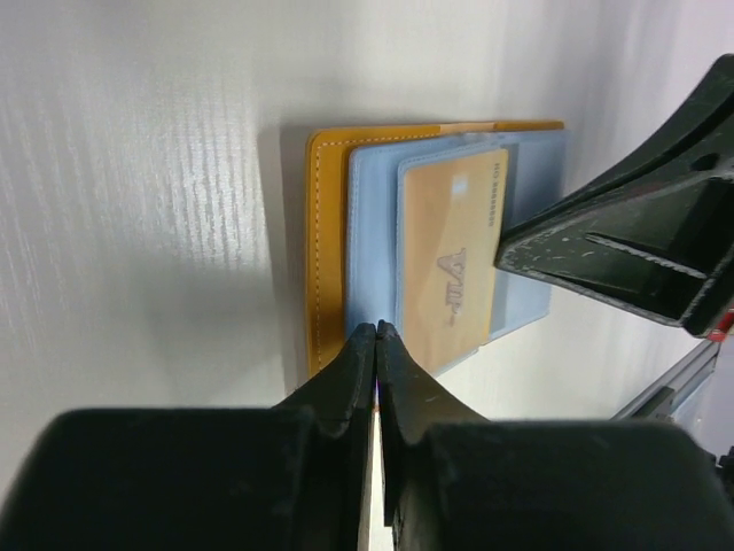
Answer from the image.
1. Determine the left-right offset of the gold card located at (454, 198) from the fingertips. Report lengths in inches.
right: 1.1 in
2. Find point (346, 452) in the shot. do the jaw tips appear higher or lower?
higher
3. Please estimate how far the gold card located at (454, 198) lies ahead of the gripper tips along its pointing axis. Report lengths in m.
about 0.043 m
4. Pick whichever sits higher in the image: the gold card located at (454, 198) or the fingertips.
the gold card located at (454, 198)
